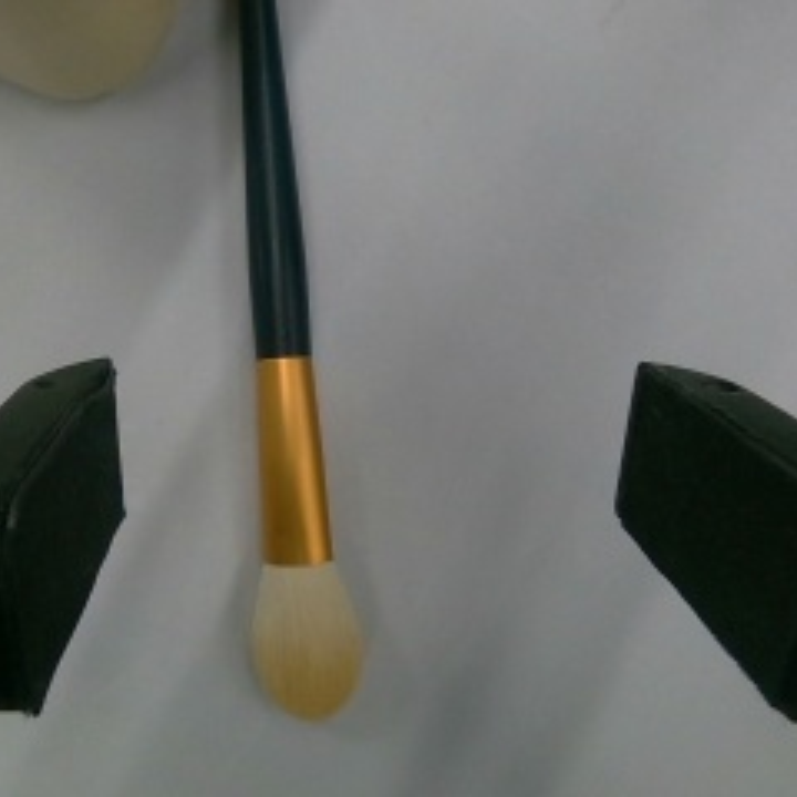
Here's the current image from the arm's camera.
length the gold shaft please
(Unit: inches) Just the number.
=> 1.8
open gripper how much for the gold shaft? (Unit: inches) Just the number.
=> 0.5
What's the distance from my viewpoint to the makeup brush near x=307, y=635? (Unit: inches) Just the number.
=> 6.1
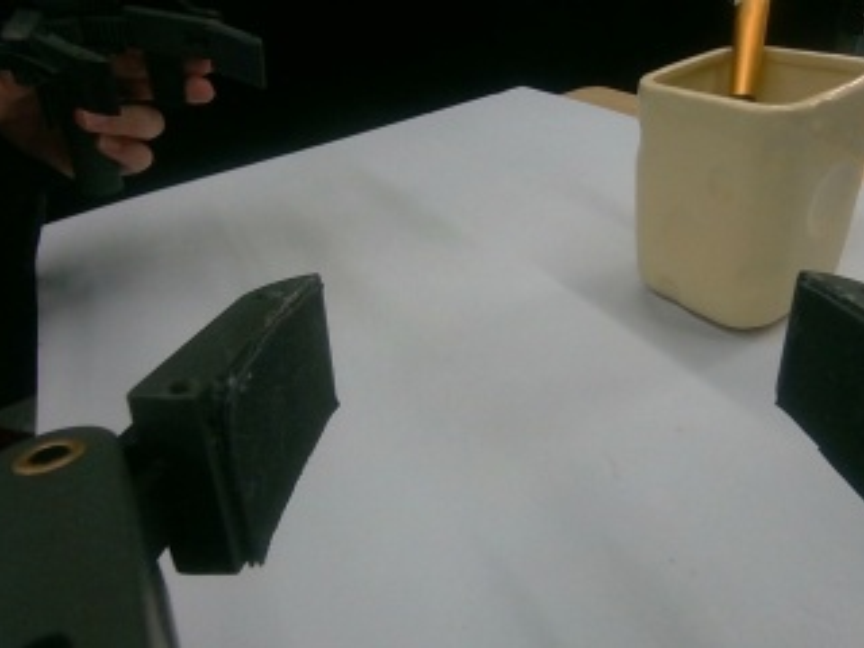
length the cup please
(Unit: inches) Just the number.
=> 5.5
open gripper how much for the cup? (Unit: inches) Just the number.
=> 3.8
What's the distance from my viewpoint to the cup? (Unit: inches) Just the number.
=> 9.1
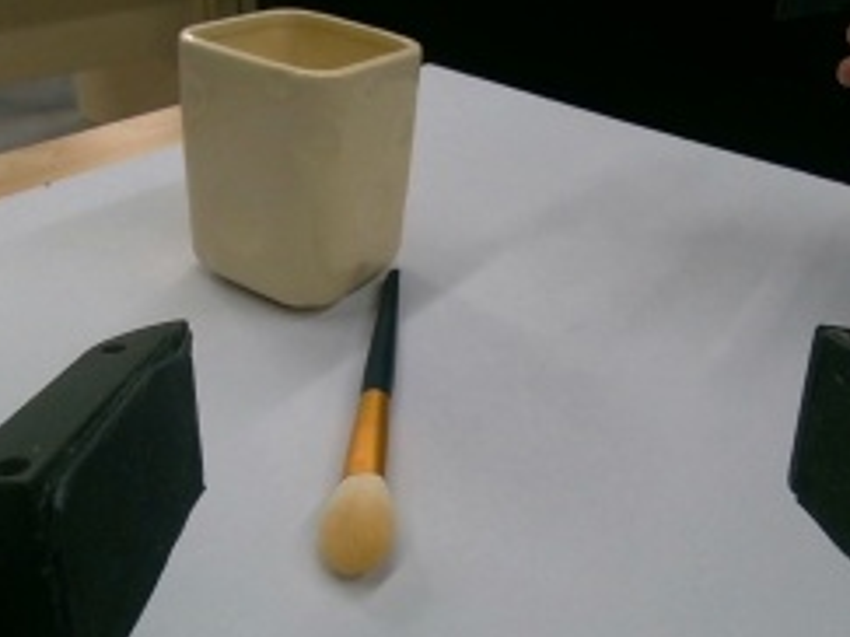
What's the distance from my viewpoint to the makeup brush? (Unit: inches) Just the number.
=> 9.2
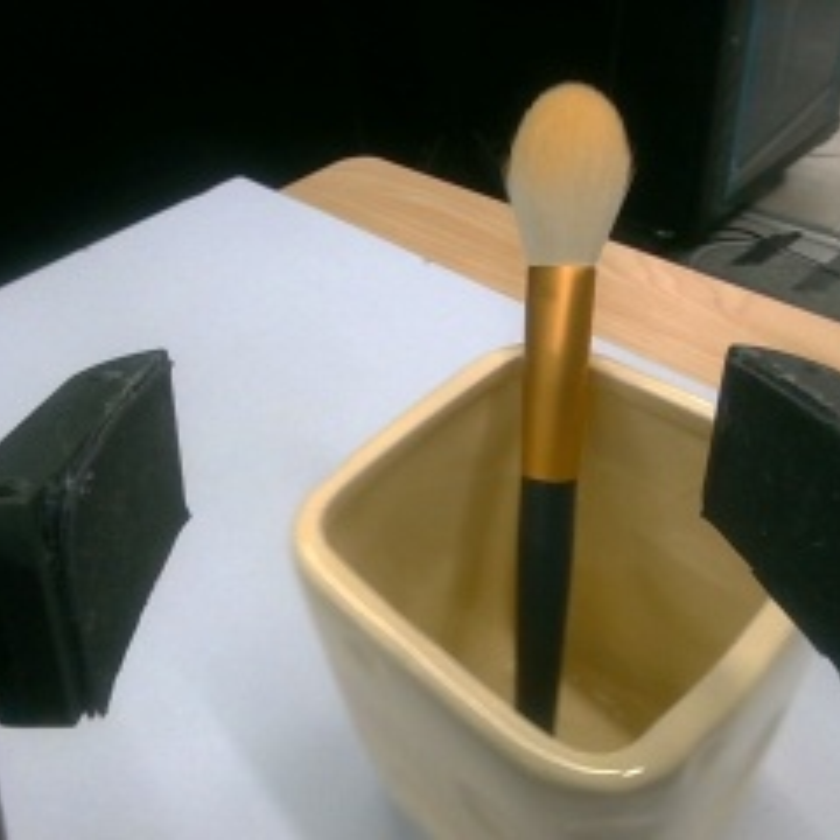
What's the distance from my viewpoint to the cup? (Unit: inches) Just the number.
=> 7.5
